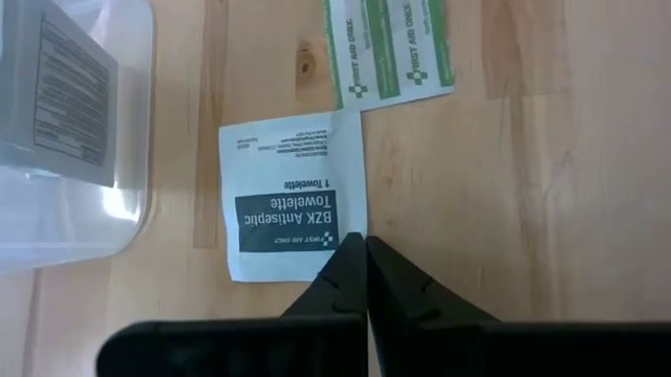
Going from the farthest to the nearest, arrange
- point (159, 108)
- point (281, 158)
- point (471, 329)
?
1. point (159, 108)
2. point (281, 158)
3. point (471, 329)

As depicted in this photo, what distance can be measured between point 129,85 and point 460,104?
0.13 meters

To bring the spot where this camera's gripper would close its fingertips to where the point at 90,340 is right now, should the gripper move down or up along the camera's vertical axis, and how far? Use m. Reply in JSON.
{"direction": "down", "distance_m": 0.045}

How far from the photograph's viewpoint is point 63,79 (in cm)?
11.1

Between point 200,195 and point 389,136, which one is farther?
point 200,195

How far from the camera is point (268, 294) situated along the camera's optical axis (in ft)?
0.40

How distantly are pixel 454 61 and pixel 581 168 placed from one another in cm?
5.0

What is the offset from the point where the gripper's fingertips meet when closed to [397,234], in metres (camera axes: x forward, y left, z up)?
(0.000, -0.009, 0.005)

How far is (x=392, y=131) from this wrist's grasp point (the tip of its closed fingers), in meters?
0.04

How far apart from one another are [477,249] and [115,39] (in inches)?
6.82

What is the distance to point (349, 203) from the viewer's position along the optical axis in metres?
0.12

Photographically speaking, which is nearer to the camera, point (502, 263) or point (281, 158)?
point (502, 263)

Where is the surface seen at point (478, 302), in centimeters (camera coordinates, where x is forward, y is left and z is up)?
(10.1, -4.2, -3.3)

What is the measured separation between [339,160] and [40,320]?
6.26 inches

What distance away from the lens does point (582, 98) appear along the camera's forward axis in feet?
0.32

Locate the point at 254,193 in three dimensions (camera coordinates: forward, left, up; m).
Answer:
(0.127, 0.031, -0.001)

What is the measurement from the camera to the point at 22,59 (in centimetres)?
9.8

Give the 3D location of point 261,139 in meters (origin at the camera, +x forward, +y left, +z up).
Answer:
(0.128, 0.029, 0.019)

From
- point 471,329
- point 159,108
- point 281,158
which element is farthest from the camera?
point 159,108

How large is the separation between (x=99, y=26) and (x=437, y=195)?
6.80 inches

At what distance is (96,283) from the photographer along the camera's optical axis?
0.481ft

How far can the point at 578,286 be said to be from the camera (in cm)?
9.3

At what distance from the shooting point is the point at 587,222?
9.4cm

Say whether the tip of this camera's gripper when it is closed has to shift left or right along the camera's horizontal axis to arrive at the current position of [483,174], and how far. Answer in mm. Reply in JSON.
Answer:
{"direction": "right", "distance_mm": 34}

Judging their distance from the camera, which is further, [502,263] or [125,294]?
[125,294]

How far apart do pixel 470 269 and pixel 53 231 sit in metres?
0.18

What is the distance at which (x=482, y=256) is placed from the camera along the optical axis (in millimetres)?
101
